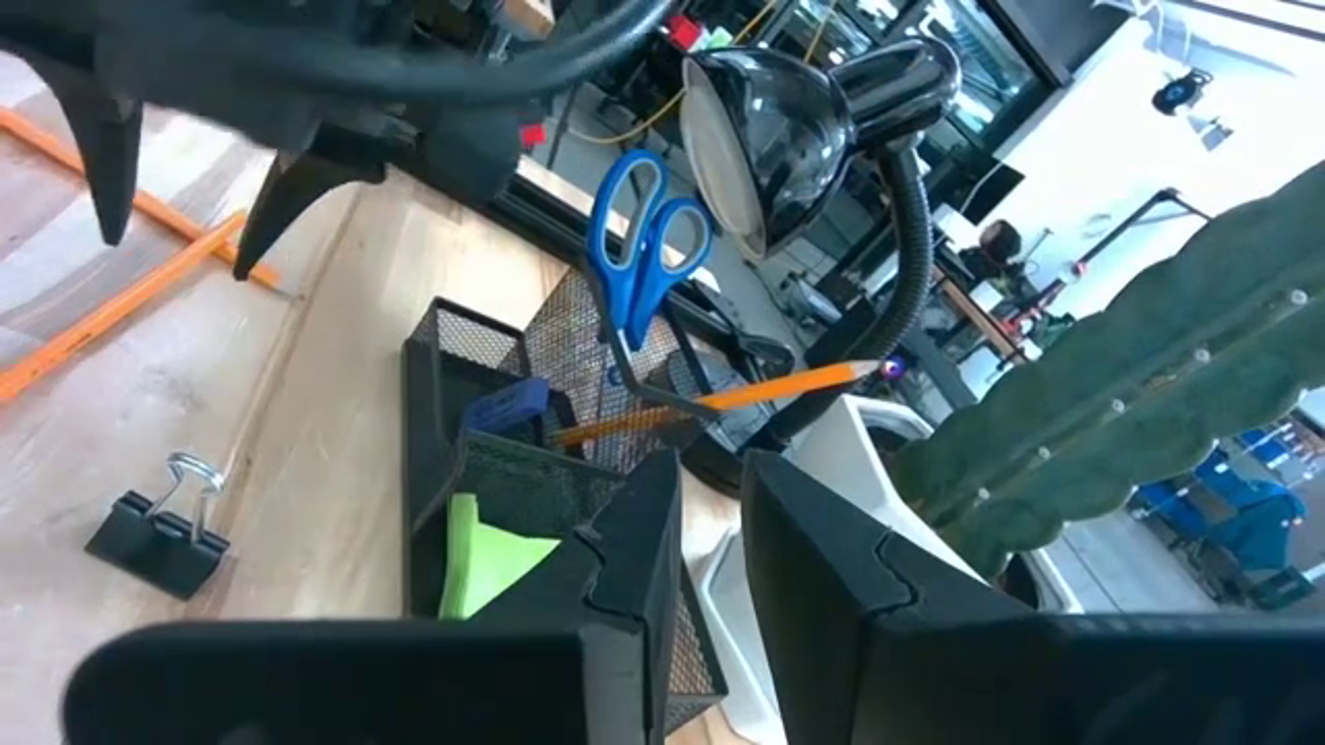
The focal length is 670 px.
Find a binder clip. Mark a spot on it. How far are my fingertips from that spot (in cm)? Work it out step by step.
Where the fingertips would meet: pixel (722, 481), depth: about 10.9 cm
Binder clip: pixel (162, 547), depth: about 20.0 cm
Forward = object depth - fingertip depth = 20.0 - 10.9 = 9.1 cm
Right of the fingertips: about -15.9 cm
Down from the fingertips: about 3.6 cm
Distance = sqrt(forward^2 + right^2 + down^2) = sqrt(9.1^2 + (-15.9)^2 + 3.6^2) = 18.7 cm
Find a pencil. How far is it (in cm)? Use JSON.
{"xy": [839, 373], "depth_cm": 30.1}
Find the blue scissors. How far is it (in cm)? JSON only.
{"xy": [636, 278], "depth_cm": 35.1}
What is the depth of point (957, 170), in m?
3.692
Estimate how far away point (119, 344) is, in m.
0.251
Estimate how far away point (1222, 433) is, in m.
0.247
